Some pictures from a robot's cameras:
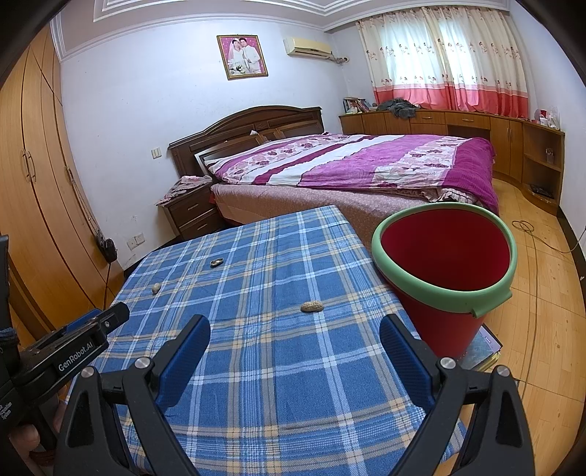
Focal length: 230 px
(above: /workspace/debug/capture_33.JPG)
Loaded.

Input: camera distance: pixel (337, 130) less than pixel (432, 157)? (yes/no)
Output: no
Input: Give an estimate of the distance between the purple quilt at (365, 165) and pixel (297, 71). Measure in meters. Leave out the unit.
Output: 2.58
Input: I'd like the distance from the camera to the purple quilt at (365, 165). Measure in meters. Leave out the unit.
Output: 0.90
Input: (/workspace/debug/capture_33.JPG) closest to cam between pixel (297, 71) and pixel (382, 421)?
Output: pixel (382, 421)
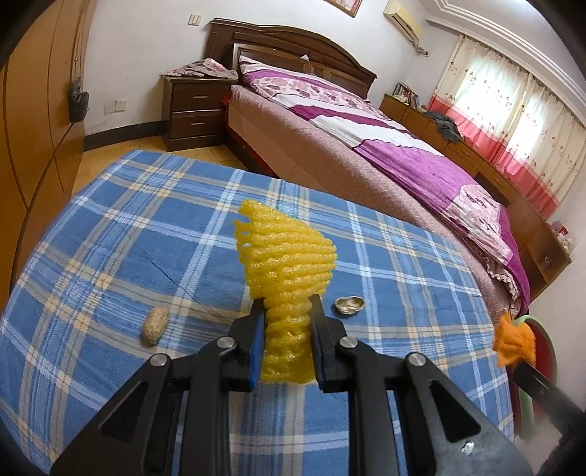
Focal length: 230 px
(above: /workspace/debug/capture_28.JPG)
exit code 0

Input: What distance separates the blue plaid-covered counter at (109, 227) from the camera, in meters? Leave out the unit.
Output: 0.15
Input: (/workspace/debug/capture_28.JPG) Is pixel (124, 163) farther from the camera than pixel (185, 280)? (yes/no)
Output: yes
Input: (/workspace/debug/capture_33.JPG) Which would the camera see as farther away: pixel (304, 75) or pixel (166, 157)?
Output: pixel (304, 75)
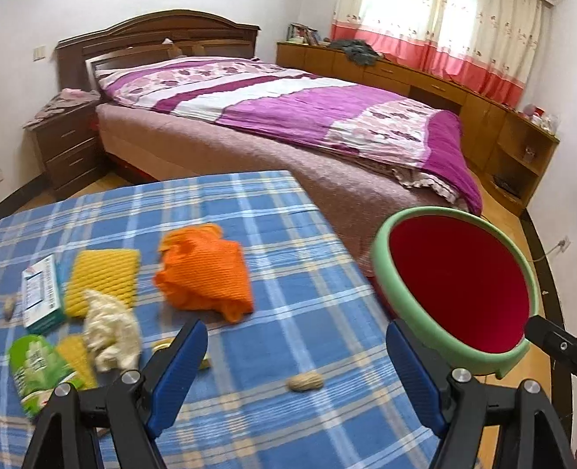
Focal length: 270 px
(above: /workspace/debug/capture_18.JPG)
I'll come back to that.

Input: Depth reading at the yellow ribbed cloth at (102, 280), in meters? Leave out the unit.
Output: 0.21
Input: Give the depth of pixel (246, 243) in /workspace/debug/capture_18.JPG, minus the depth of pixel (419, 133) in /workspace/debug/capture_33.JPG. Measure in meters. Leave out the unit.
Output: -2.01
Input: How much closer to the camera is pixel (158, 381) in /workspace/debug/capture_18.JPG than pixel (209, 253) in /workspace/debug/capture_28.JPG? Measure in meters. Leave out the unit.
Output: 0.11
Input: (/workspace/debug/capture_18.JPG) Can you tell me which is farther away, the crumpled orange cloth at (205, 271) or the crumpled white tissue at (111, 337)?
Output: crumpled orange cloth
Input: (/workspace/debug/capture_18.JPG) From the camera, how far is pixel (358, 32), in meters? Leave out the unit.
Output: 2.54
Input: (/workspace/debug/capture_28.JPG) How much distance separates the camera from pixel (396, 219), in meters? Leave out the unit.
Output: 0.31
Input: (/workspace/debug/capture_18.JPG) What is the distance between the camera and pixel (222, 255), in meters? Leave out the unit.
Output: 0.22
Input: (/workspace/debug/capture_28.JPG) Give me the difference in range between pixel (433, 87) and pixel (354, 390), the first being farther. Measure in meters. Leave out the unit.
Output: 2.18
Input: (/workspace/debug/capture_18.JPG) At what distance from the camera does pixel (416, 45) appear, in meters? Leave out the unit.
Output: 2.28
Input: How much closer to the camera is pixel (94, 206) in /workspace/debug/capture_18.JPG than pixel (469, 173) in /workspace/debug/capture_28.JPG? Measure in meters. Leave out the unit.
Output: 1.74
